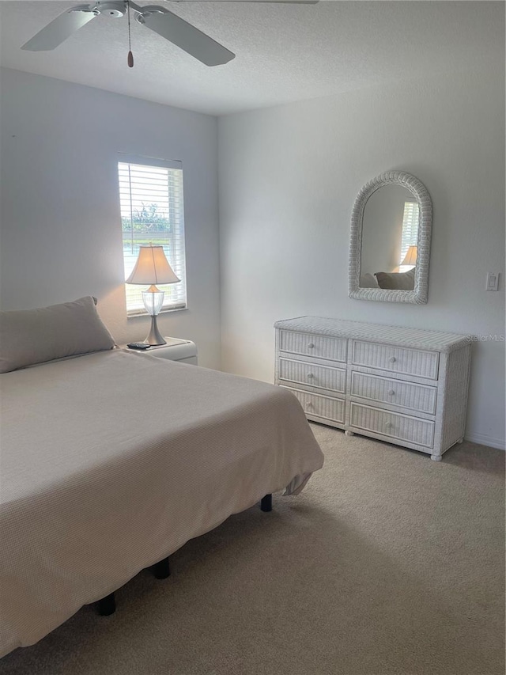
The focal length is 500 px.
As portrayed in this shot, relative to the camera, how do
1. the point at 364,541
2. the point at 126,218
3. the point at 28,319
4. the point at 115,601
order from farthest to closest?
the point at 126,218 > the point at 28,319 > the point at 364,541 > the point at 115,601

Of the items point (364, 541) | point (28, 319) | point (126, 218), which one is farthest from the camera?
point (126, 218)

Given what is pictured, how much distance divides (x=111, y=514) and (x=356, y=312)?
2.70 m

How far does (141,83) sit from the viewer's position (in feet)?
11.5

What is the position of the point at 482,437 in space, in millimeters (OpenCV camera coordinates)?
(1574, 688, 3426)

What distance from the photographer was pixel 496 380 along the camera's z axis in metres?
3.30

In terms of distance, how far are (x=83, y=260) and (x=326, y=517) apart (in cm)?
251

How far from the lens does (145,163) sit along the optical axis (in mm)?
4035

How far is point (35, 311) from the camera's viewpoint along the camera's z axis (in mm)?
3129

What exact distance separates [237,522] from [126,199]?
8.72 ft

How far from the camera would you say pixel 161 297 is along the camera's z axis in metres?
3.94

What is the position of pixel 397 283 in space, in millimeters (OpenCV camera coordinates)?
(1054, -393, 3652)

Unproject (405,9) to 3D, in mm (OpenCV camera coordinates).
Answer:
(700, -1502, 2289)

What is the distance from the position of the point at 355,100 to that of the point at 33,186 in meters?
2.38

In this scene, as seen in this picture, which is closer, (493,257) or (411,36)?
(411,36)

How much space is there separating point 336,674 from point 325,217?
3.16 meters

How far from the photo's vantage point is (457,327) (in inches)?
135

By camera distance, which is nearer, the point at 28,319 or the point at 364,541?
the point at 364,541

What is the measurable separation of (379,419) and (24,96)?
319 cm

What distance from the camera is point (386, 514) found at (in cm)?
259

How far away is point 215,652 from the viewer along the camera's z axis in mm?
1724

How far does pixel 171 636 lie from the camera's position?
1791mm
